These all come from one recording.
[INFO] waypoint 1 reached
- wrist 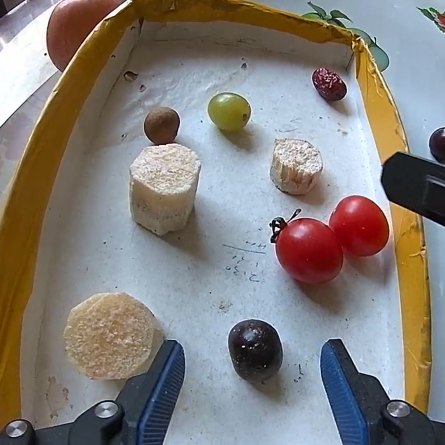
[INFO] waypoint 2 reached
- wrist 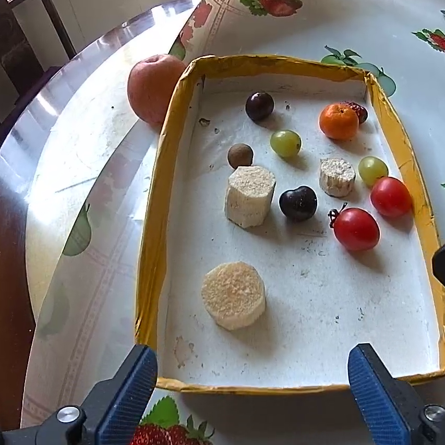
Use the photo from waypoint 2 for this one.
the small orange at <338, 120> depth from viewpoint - 254 millimeters
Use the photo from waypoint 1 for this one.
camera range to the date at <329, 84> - 196 millimeters
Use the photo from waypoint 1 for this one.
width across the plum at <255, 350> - 22 millimeters
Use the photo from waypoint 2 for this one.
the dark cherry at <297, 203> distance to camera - 223 millimeters
